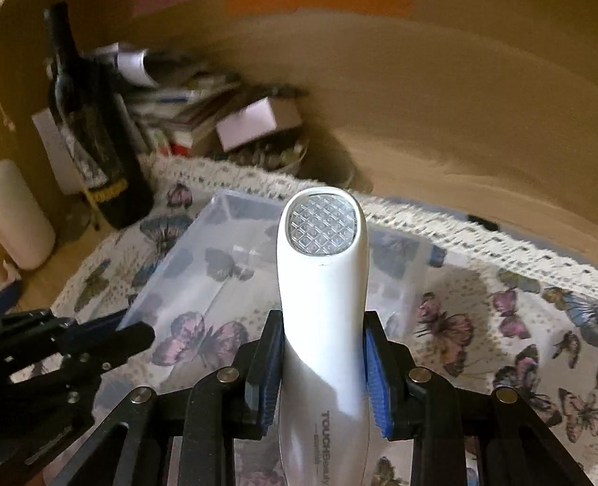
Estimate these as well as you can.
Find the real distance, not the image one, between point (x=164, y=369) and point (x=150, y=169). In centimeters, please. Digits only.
23.6
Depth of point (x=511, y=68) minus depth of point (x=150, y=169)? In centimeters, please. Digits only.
-13.4
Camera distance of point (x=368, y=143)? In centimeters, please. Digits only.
31.9
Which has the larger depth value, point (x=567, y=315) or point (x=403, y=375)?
point (x=567, y=315)
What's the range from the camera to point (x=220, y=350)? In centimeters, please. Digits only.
20.8
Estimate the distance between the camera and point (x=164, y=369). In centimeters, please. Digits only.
19.6
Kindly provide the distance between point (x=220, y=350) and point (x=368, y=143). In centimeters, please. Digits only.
26.7
